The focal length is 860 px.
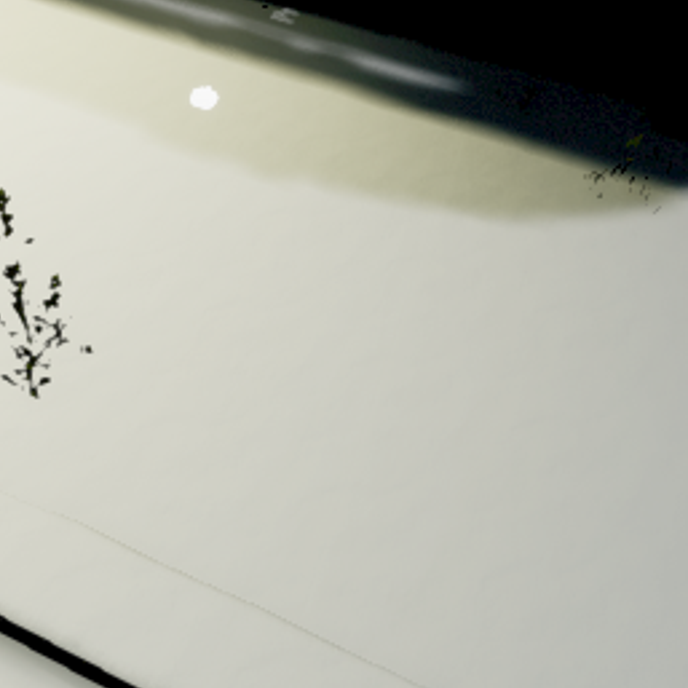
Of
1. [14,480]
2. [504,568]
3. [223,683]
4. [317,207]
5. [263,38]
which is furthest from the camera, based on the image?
[263,38]

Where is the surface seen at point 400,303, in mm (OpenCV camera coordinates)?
(219, -192, 3858)

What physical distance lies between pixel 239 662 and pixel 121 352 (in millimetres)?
1243

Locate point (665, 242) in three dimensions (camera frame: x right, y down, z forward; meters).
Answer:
(1.48, -0.52, 4.46)

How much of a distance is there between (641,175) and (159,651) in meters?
3.44

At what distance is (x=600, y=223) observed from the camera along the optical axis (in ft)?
14.6

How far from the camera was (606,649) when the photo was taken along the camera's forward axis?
3142 millimetres

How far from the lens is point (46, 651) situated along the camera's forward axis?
2.83 meters

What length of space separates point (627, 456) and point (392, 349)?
94cm

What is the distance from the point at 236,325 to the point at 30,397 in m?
0.90

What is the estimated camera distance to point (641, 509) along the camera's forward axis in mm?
3501

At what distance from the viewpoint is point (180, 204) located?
156 inches

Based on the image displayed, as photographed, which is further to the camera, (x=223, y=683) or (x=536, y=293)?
(x=536, y=293)

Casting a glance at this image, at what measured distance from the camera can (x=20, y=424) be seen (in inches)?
121

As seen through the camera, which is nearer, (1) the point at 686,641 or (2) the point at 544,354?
(1) the point at 686,641

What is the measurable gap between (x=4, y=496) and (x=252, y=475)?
883mm

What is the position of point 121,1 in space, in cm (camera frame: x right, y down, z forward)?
(-136, -213, 495)

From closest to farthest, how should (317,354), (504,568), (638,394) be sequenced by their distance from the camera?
(504,568)
(317,354)
(638,394)

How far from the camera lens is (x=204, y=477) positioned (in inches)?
124

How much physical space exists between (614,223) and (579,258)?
0.36 metres

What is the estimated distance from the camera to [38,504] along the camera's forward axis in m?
2.92

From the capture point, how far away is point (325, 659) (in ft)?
9.33

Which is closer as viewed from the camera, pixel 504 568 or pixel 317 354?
pixel 504 568
